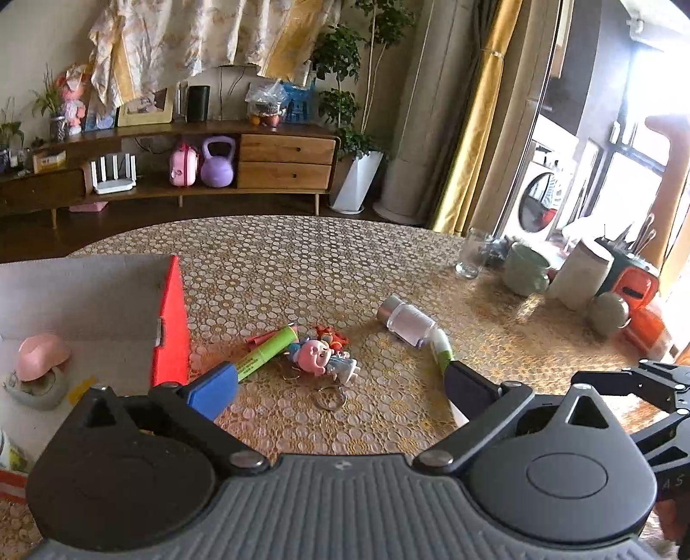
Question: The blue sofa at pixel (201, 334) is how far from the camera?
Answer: This image doesn't seem to have a blue sofa in it.

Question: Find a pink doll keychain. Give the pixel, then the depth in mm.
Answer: (321, 359), 310mm

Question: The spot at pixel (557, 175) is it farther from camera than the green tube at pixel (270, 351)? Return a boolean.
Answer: true

